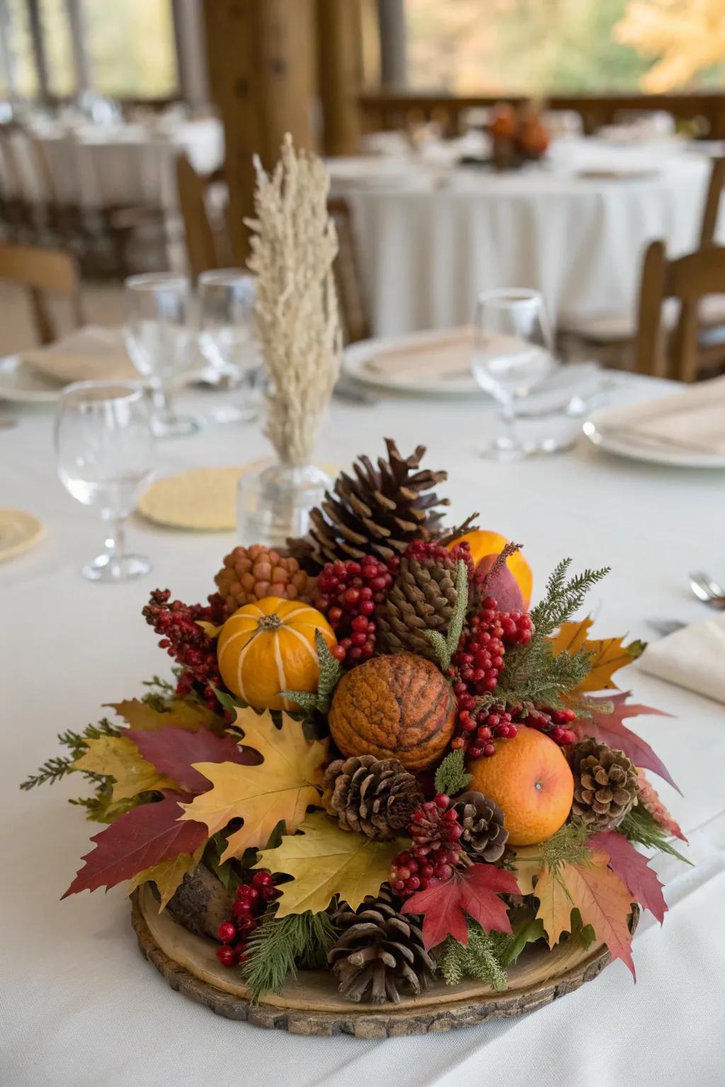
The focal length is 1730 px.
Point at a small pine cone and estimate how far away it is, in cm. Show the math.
Position in the image: (379, 951)
Endpoints: (345, 902), (399, 1000)
Size in pixels = sqrt((399 - 345)^2 + (1000 - 902)^2) = 112 px
True size: about 5.9 cm
Distance from the camera = focal length * true size / size in pixels = 1730 * 5.9 / 112 = 91.1 cm
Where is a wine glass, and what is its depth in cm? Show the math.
Position in the image: (105, 462)
Endpoints: (97, 381), (117, 579)
Size in pixels = sqrt((117 - 97)^2 + (579 - 381)^2) = 199 px
True size: about 16.9 cm
Distance from the camera = focal length * true size / size in pixels = 1730 * 16.9 / 199 = 146.9 cm
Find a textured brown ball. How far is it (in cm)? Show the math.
Position in the image: (394, 711)
Endpoints: (332, 705), (454, 717)
Size in pixels = sqrt((454 - 332)^2 + (717 - 705)^2) = 123 px
True size: about 6.8 cm
Distance from the camera = focal length * true size / size in pixels = 1730 * 6.8 / 123 = 95.6 cm
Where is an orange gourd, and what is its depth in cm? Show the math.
Position in the image: (272, 651)
Endpoints: (233, 693), (311, 608)
Size in pixels = sqrt((311 - 233)^2 + (693 - 608)^2) = 115 px
True size: about 6.7 cm
Distance from the camera = focal length * true size / size in pixels = 1730 * 6.7 / 115 = 100.8 cm
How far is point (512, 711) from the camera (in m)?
0.976
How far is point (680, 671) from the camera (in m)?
1.239
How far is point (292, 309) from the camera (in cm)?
140.5
